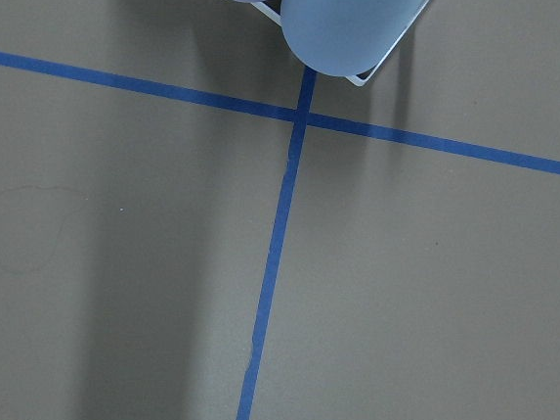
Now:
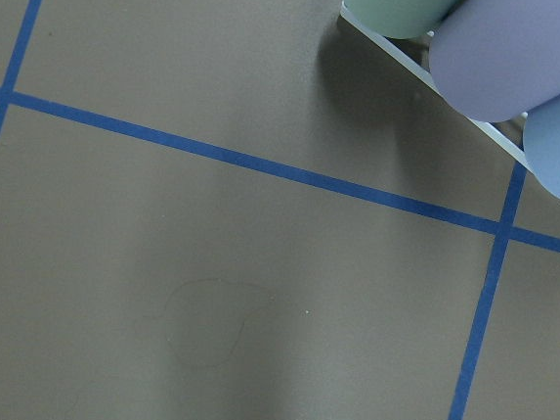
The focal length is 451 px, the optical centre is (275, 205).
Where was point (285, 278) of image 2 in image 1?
[98, 179]
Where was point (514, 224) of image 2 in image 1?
[310, 111]
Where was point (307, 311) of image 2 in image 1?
[122, 209]
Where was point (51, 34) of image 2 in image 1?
out of view
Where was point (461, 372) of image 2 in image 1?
[270, 251]
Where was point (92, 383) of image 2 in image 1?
out of view
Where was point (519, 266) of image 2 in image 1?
[317, 150]
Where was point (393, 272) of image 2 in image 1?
[200, 165]
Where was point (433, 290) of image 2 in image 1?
[239, 178]
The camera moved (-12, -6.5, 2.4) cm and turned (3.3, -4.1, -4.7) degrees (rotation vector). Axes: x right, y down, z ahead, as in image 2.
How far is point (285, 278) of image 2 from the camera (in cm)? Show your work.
In image 1: (98, 179)
Lens distortion: small
Corrected for the turn = (98, 179) rotated by (-3.3, 4.1, 4.7) degrees = (136, 193)
Disparity in x = 136 - 285 = -149 px
Pixels from centre = 136 - 275 = -139 px
Depth = (focal length · move right - pixels from centre · move ahead) / disparity = (451 · (-12) - (-139) · 2.4) / (-149) = (-5412 - (-333.6)) / (-149) = -5078.4 / (-149) = 34.1 cm
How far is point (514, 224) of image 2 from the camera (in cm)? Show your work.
In image 1: (310, 111)
Lens distortion: small
Corrected for the turn = (310, 111) rotated by (-3.3, 4.1, 4.7) degrees = (349, 142)
Disparity in x = 349 - 514 = -165 px
Pixels from centre = 349 - 275 = 74 px
Depth = (focal length · move right - pixels from centre · move ahead) / disparity = (451 · (-12) - 74 · 2.4) / (-165) = (-5412 - 177.6) / (-165) = -5589.6 / (-165) = 33.9 cm
